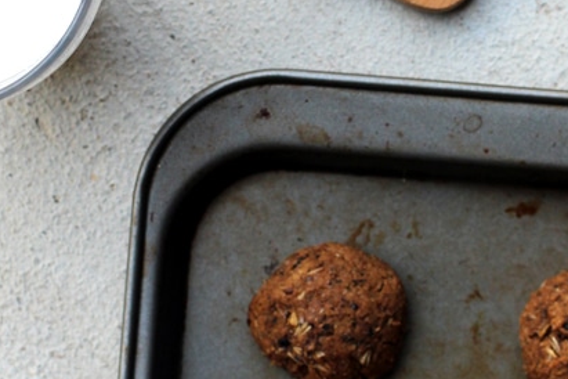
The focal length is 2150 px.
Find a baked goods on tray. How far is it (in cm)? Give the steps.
Location: (330, 317)
Edge pixels: (249, 309), (404, 322)
Apparent size = √((404 - 249)² + (322 - 309)²) = 156 px
Physical size ≈ 4.3 cm
Distance from the camera = focal length × physical size / apparent size = 2150 × 4.3 / 156 = 59.3 cm
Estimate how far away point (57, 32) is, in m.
0.61
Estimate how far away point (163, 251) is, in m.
0.61
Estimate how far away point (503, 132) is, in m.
0.60
